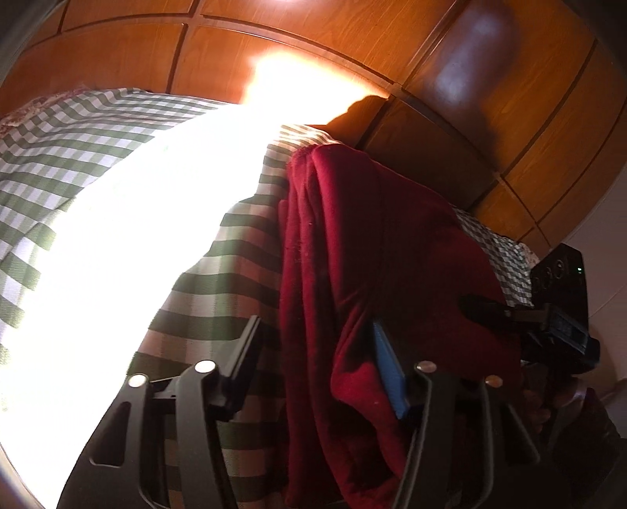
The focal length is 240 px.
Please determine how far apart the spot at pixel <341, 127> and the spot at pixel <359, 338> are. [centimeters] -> approximately 47.5 centimeters
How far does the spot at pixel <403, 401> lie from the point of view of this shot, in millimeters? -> approximately 66 millimeters
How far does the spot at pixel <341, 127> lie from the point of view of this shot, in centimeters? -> approximately 46.1 centimeters
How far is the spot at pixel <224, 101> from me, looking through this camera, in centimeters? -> approximately 38.8 centimeters
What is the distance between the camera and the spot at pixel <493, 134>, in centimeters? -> approximately 42.5 centimeters
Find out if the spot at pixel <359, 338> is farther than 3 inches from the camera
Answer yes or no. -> yes
